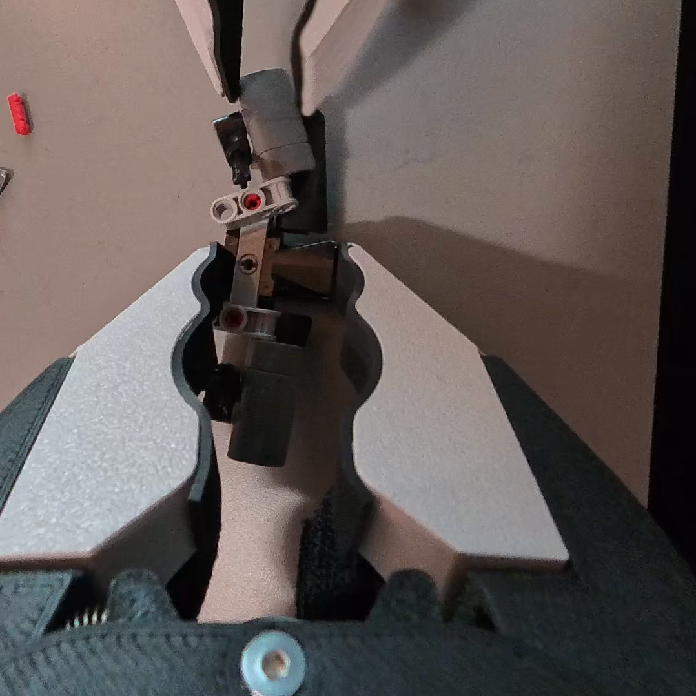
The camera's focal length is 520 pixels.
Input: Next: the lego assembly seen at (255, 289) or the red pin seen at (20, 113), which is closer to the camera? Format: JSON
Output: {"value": "lego assembly"}
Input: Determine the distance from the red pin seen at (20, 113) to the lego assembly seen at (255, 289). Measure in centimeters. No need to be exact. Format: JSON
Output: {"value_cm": 12}
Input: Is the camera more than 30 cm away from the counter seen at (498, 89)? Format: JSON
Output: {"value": false}
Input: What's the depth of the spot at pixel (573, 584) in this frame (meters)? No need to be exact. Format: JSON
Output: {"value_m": 0.07}
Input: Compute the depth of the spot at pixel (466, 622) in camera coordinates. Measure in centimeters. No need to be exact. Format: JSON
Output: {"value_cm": 7}
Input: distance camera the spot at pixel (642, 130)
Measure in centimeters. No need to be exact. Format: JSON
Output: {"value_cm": 15}
